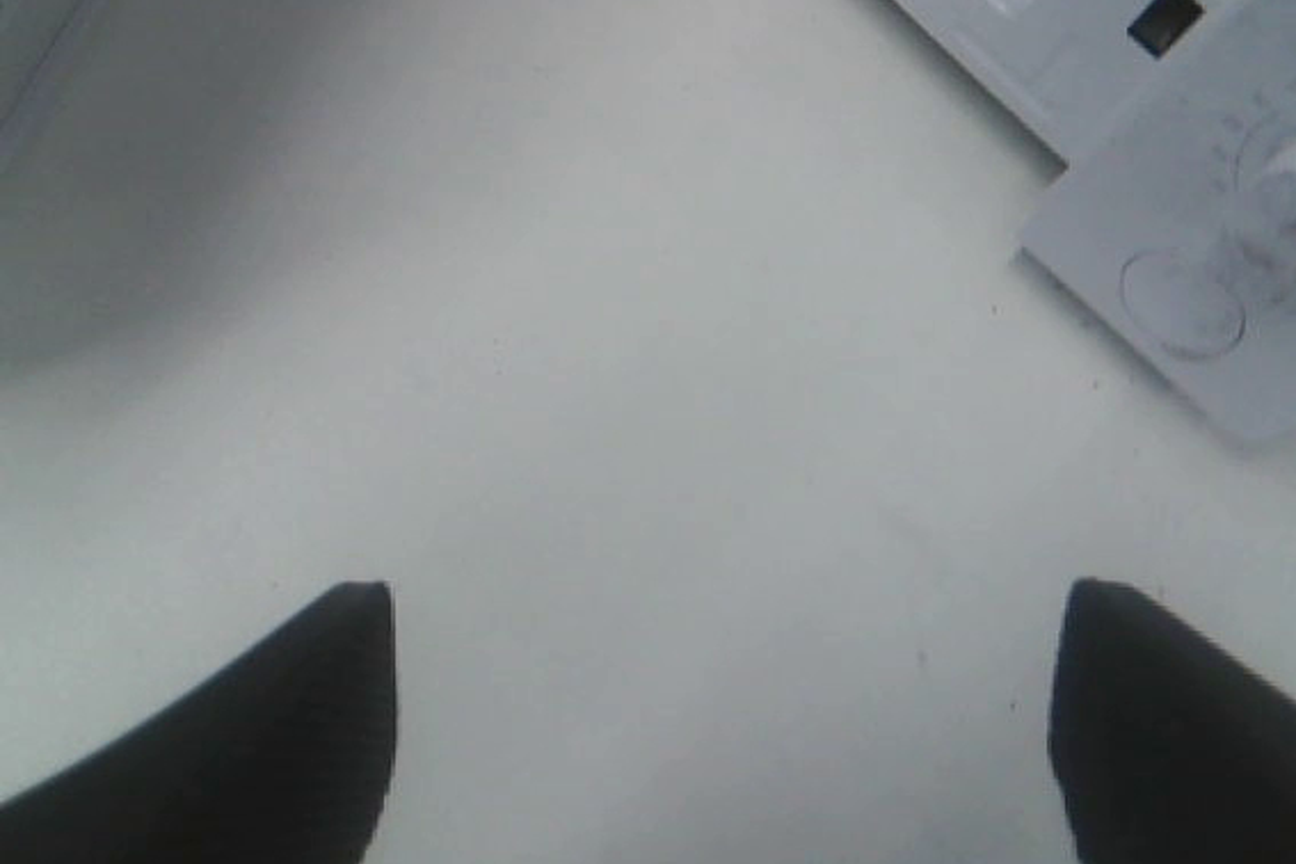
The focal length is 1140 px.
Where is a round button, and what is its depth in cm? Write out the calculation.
Pixel: (1176, 298)
Endpoints: (1129, 263), (1230, 346)
Apparent size = sqrt((1230 - 1129)^2 + (346 - 263)^2) = 131 px
True size: about 3.5 cm
Distance from the camera = focal length * true size / apparent size = 1140 * 3.5 / 131 = 30.5 cm
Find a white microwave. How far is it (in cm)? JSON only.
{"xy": [1226, 35], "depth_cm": 25.3}
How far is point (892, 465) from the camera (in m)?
0.34
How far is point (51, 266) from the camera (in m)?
0.31
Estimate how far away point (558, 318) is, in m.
0.33
